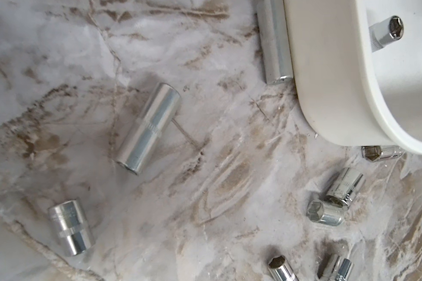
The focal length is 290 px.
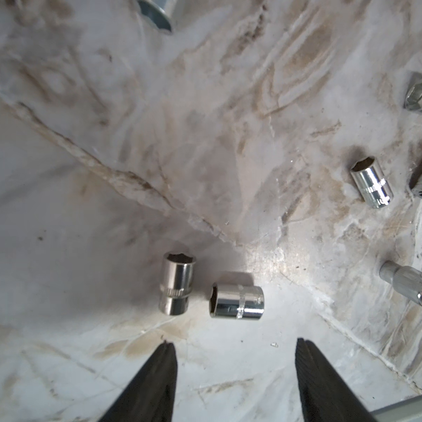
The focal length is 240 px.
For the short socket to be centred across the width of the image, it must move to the left.
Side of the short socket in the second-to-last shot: left.
